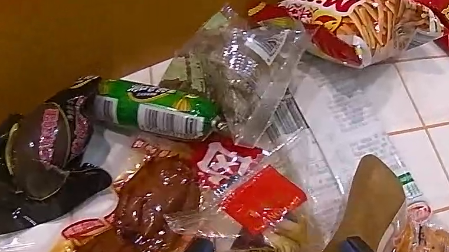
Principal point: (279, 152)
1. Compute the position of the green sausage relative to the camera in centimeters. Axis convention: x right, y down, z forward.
(-5.4, -1.5, 19.2)
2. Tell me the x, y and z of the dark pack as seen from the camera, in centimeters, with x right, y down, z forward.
(-11.6, 1.4, 17.6)
